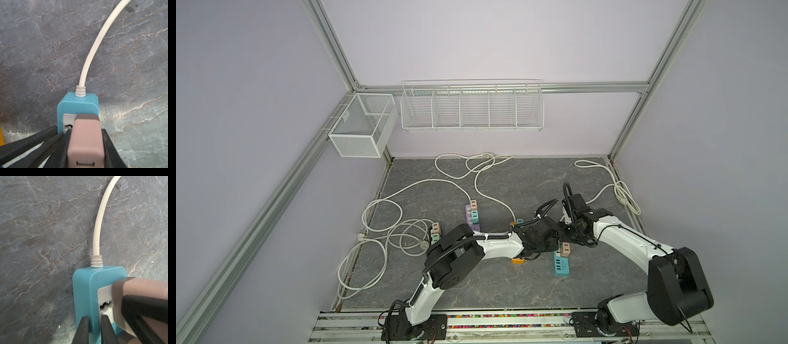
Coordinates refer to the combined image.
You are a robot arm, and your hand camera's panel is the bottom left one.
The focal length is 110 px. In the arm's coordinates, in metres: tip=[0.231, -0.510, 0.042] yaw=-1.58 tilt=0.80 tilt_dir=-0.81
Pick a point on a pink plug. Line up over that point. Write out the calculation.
Pink plug: pixel (146, 288)
Spot straight below the gripper: (77, 314)
Offset right in the picture: about 0.023 m
Offset up in the picture: about 0.030 m
Picture right, in the arm's axes = (cos(yaw), sin(yaw)) = (cos(-1.58), sin(-1.58)) = (-0.009, -1.000)
Picture up, in the arm's axes = (-sin(yaw), cos(yaw)) = (1.000, -0.009)
Move = offset right * picture right + offset up * picture up = 0.023 * (-0.009, -1.000) + 0.030 * (1.000, -0.009) = (0.030, -0.023) m
Target = tip + move = (0.231, -0.510) + (0.030, -0.023) = (0.261, -0.533) m
Length of the move = sqrt(0.030^2 + (-0.023)^2) = 0.038 m
Lined up already (within 0.02 m)? 0.038 >= 0.02, so no
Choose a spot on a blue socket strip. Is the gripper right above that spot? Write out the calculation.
Blue socket strip: pixel (86, 285)
Spot straight below the gripper: (77, 314)
Offset right in the picture: about -0.004 m
Offset up in the picture: about 0.031 m
Picture right, in the arm's axes = (cos(yaw), sin(yaw)) = (cos(-1.58), sin(-1.58)) = (-0.009, -1.000)
Picture up, in the arm's axes = (-sin(yaw), cos(yaw)) = (1.000, -0.009)
Move = offset right * picture right + offset up * picture up = -0.004 * (-0.009, -1.000) + 0.031 * (1.000, -0.009) = (0.031, 0.004) m
Target = tip + move = (0.231, -0.510) + (0.031, 0.004) = (0.262, -0.506) m
Length of the move = sqrt(0.031^2 + 0.004^2) = 0.031 m
Lined up (within 0.02 m)? 0.031 >= 0.02, so no
